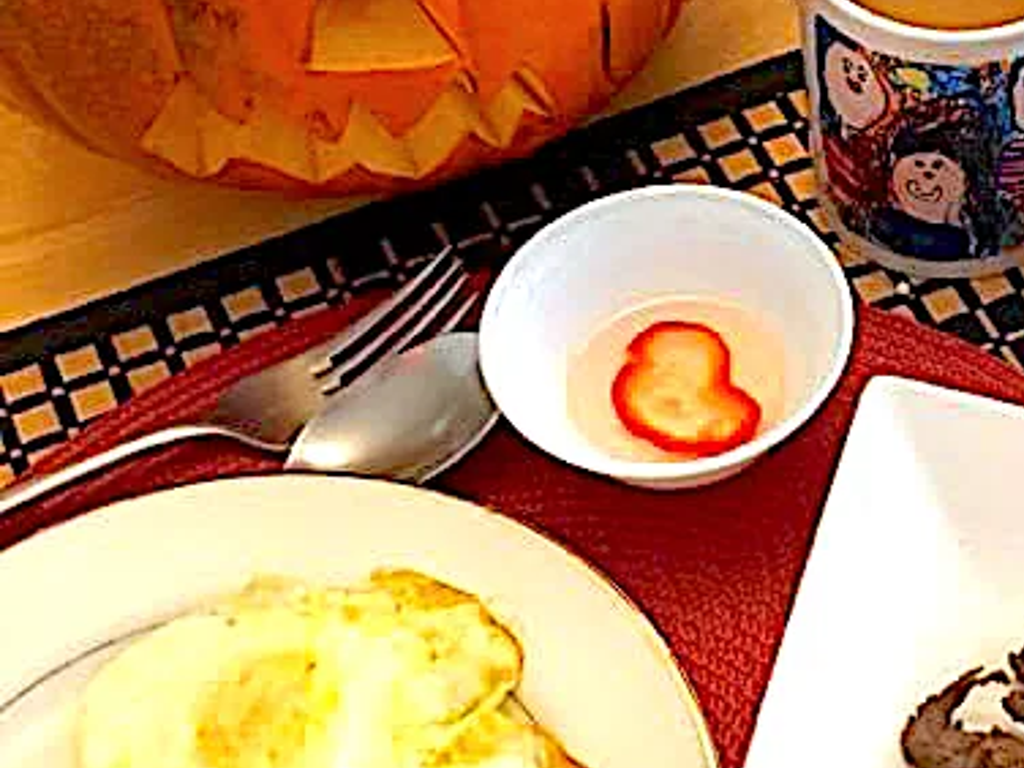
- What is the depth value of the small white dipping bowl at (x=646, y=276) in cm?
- 85.3 cm.
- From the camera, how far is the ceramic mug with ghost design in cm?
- 82.6 cm.
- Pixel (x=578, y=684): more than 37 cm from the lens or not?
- Yes.
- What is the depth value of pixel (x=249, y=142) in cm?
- 84.7 cm.
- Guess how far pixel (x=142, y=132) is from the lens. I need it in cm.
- 84.3 cm.
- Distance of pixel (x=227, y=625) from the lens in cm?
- 77.6 cm.
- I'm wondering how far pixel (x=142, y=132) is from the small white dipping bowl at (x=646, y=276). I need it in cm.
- 13.3 cm.
